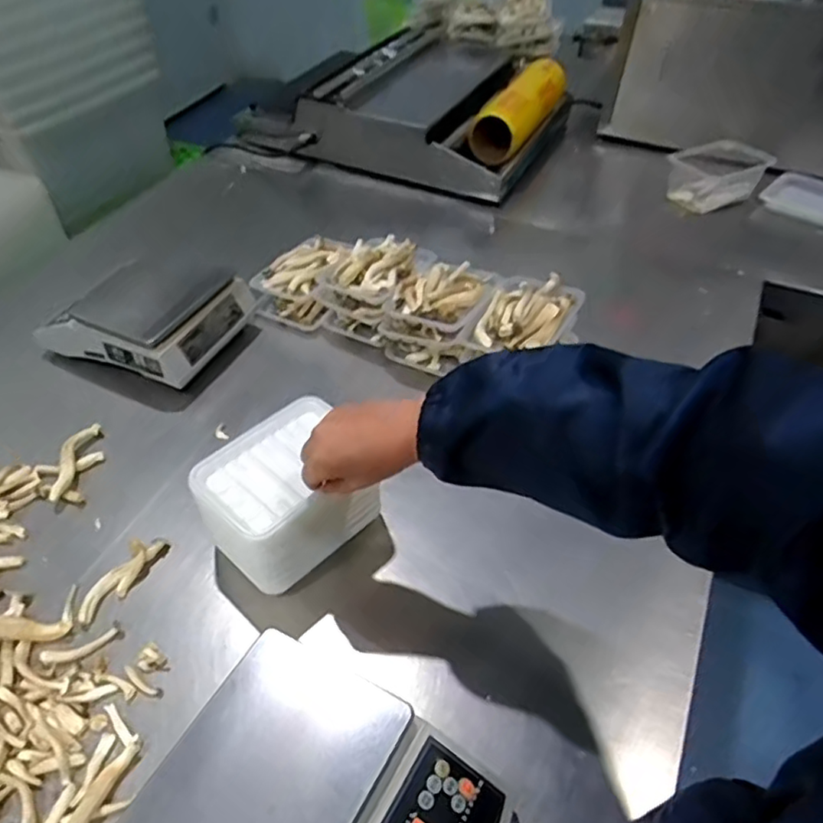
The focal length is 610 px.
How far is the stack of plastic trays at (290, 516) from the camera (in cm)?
62.1
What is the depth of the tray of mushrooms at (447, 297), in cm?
80.4
